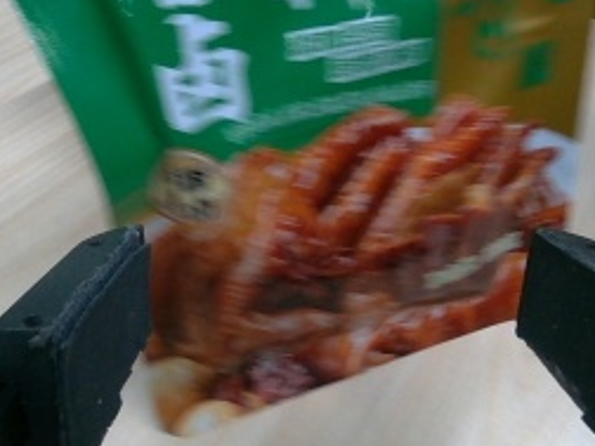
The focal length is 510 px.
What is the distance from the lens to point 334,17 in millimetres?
132

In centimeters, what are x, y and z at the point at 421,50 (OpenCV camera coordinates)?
(3.5, -4.8, 14.4)

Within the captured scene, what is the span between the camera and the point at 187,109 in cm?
13.0

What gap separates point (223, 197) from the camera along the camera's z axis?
0.143 m

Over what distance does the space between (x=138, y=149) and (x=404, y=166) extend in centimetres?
7.8

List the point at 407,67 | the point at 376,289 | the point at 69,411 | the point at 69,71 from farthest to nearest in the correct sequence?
the point at 376,289 → the point at 407,67 → the point at 69,71 → the point at 69,411

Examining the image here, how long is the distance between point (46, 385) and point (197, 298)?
0.297 feet

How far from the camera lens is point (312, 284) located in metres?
0.162

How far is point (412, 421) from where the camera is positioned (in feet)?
0.593

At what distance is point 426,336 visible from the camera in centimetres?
19.6

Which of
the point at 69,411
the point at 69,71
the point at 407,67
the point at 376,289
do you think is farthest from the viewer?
the point at 376,289

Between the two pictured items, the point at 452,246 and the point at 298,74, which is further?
the point at 452,246

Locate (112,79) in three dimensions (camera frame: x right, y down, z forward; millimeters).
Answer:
(-46, -35, 125)

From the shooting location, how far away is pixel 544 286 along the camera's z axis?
0.093 metres

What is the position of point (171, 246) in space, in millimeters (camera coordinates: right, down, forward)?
(-36, 7, 147)

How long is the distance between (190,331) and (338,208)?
2.37 inches

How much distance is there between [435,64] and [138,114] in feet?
0.275

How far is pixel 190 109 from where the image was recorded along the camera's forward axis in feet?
0.427

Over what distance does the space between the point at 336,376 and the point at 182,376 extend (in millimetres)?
56

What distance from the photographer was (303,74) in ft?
0.446

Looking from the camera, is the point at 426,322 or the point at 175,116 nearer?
the point at 175,116

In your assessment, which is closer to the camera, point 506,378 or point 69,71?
point 69,71

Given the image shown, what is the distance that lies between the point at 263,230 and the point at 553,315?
8.1 cm
